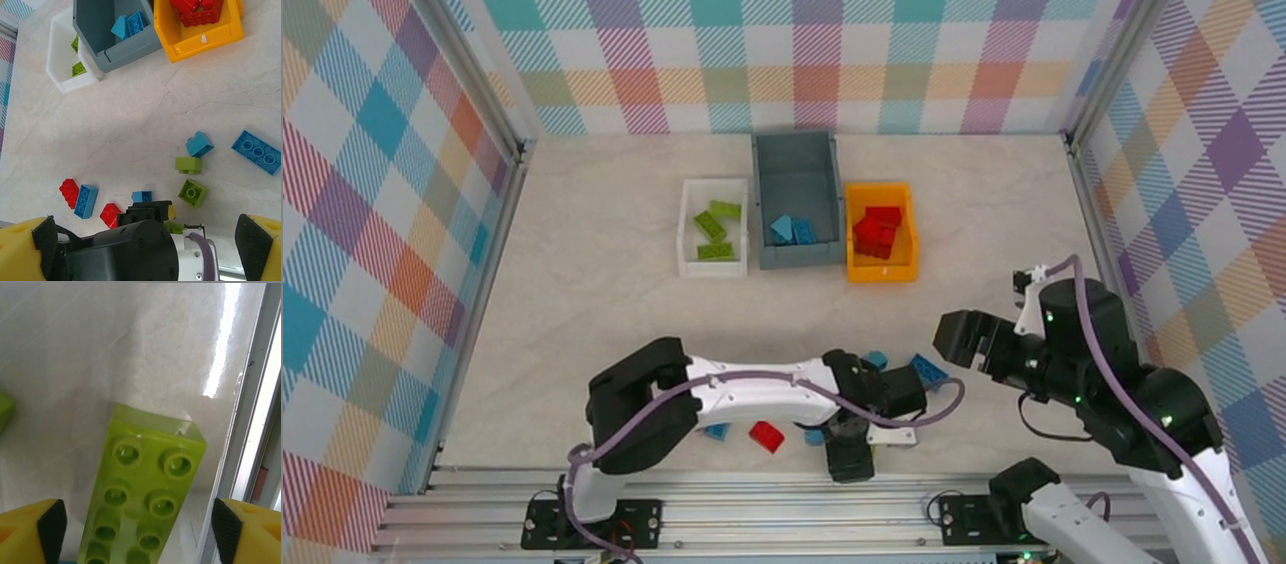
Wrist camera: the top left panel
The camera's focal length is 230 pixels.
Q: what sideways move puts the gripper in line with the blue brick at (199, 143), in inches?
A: 3.3in right
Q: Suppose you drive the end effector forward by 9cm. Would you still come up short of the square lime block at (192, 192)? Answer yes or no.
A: yes
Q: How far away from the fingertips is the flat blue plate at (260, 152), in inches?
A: 10.2in
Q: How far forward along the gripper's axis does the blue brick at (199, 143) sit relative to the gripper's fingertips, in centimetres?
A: 23.6cm
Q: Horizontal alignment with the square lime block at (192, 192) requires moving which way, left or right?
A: right
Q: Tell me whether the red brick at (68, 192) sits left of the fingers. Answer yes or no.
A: yes
